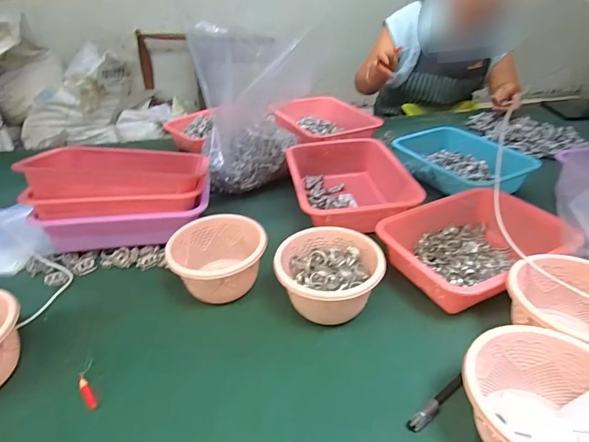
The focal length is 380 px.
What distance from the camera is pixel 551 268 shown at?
1.743 ft

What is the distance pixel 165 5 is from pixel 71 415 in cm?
174.7

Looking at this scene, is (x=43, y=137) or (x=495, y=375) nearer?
(x=495, y=375)

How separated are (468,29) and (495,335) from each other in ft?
3.568

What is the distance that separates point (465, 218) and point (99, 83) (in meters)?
1.722

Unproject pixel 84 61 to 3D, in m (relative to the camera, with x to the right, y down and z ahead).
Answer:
(-0.914, -0.695, 1.613)

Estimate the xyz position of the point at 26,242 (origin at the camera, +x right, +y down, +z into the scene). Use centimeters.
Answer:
(-48.5, 3.7, 68.3)

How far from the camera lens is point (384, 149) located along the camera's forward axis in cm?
85.3

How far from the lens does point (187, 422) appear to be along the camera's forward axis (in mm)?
467

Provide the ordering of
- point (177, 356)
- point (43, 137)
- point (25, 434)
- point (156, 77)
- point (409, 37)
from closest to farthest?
point (25, 434), point (177, 356), point (409, 37), point (43, 137), point (156, 77)

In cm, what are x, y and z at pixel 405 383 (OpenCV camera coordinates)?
(13.6, 19.9, 48.6)

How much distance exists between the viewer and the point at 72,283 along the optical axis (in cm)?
65.6

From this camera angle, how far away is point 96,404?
464 mm

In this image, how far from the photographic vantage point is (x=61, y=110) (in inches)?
70.28

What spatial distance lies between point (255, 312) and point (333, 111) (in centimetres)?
82.1

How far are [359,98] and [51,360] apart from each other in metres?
2.118

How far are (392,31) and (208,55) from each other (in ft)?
2.435

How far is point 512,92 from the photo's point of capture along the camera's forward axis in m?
1.115

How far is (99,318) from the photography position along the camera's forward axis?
599mm

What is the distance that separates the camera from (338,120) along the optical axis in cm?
120.8

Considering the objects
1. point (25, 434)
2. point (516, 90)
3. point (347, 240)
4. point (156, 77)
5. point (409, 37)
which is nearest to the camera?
point (25, 434)

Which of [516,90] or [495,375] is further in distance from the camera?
[516,90]

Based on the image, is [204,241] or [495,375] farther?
[204,241]
